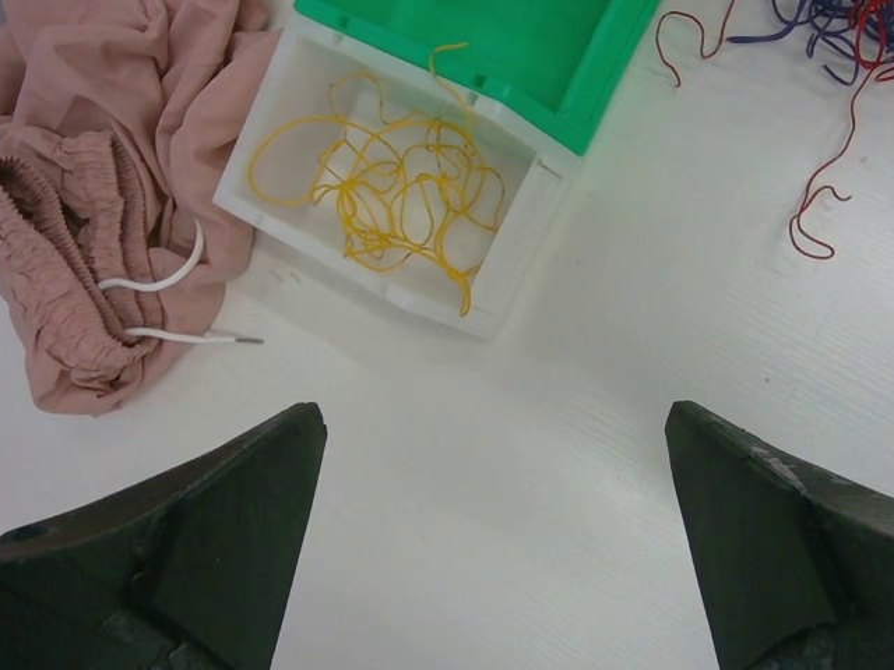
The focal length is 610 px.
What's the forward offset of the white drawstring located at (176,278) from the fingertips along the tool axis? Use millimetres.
203 millimetres
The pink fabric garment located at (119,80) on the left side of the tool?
yes
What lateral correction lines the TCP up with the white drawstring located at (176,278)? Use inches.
left: 8.3 inches
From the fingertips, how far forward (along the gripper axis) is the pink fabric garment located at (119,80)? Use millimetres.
308 millimetres
